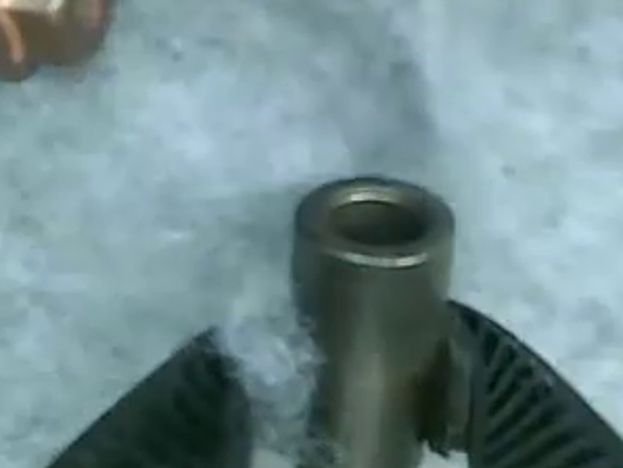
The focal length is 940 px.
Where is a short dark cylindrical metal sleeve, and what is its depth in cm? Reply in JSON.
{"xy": [373, 258], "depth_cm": 10.1}
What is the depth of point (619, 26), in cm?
11.2
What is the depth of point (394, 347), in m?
0.106
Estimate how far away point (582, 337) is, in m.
0.126
